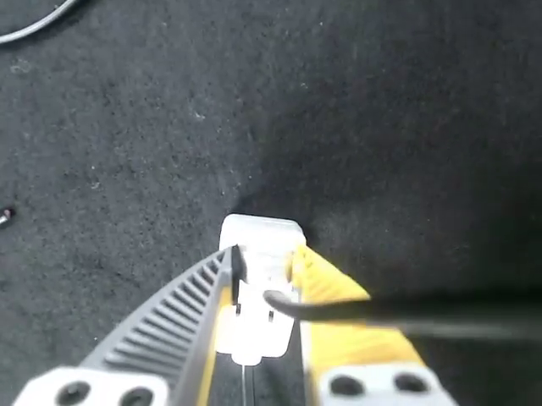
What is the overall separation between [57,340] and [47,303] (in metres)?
0.022

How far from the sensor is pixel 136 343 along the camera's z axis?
86 millimetres

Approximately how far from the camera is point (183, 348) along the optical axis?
0.086 metres

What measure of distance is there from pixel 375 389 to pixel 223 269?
2.16 inches

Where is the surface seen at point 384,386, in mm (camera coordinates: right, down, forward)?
(23, 36, 74)

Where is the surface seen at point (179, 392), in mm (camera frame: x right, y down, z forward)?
(-16, 37, 74)

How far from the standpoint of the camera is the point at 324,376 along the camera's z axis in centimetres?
7.8

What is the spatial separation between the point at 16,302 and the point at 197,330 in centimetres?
12.7

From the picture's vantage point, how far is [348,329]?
0.095 m

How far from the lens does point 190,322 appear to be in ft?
0.302

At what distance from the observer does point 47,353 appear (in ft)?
0.604

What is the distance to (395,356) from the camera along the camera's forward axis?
85 mm

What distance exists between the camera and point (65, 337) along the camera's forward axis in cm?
18.1

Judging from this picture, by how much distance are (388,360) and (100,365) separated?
0.201 ft

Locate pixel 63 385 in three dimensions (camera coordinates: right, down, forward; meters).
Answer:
(-0.037, 0.035, 0.072)

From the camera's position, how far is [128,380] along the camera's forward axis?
2.86 inches
